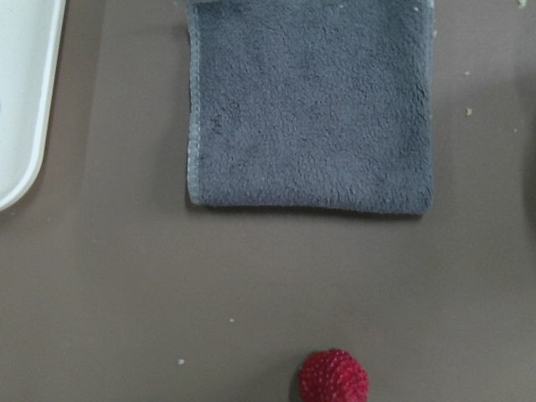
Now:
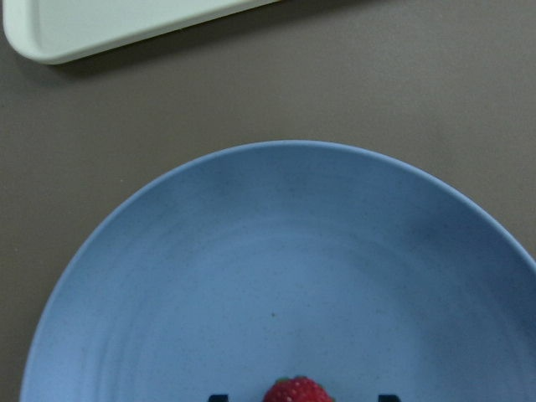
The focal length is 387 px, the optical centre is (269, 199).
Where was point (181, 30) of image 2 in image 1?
out of view
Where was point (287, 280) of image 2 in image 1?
out of view
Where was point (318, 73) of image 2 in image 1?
out of view
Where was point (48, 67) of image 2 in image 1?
out of view
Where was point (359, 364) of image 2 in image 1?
out of view
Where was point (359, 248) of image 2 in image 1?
out of view
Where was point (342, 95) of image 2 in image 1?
out of view
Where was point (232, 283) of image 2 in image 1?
out of view
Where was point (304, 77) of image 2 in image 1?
out of view
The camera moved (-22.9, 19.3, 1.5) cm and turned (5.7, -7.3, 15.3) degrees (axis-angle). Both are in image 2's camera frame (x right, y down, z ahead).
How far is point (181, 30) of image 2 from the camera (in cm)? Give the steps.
Match in image 1: out of view, so can't triangulate
Depth ≈ 22.2 cm
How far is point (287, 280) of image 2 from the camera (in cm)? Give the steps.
Match in image 1: out of view, so can't triangulate
Depth ≈ 18.0 cm
